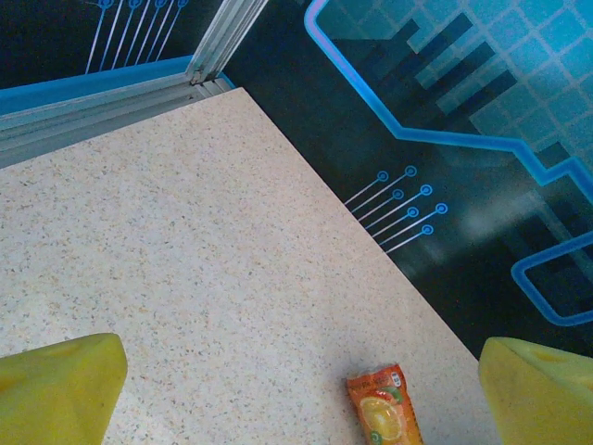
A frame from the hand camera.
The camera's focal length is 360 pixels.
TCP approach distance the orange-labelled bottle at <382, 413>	179 millimetres
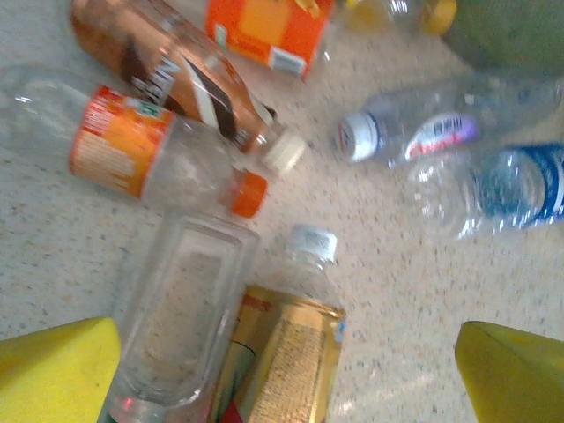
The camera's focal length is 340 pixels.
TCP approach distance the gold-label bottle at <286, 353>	56 millimetres
